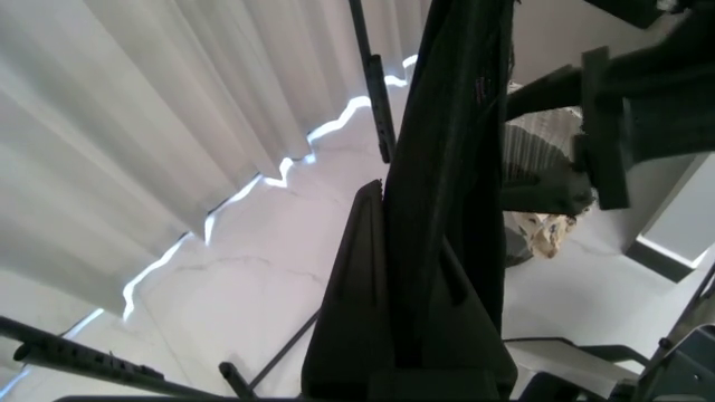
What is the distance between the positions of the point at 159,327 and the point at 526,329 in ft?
4.071

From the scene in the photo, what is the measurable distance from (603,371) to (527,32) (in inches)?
50.30

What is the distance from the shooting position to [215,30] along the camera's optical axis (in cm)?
114.4

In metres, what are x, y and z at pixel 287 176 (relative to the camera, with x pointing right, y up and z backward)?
(-0.302, 0.116, -1.617)

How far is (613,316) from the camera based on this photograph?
1023 mm

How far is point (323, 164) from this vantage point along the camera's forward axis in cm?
161.5

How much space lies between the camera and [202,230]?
1.507 meters

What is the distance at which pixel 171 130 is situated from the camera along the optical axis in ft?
4.061

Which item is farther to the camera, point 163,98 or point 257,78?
point 257,78

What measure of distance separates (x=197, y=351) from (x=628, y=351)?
128.1cm

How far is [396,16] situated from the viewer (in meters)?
1.644

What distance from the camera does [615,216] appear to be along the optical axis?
1.196 meters

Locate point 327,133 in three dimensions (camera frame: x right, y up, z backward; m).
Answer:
(-0.132, 0.333, -1.734)

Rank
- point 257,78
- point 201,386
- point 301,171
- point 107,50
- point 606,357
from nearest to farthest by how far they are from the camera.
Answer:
point 606,357 → point 107,50 → point 201,386 → point 257,78 → point 301,171

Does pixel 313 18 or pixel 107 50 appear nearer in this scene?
pixel 107 50

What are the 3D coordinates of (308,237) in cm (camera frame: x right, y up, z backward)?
(-18.0, -13.3, -140.5)

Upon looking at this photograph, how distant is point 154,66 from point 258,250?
722mm

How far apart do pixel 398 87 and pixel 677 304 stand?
1.383 m

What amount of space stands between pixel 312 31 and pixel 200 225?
2.980ft

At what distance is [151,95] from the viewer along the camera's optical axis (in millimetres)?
1128

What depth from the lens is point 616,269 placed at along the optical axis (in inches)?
43.09

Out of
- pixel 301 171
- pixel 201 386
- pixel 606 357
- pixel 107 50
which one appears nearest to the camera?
pixel 606 357

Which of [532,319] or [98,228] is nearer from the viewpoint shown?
[532,319]
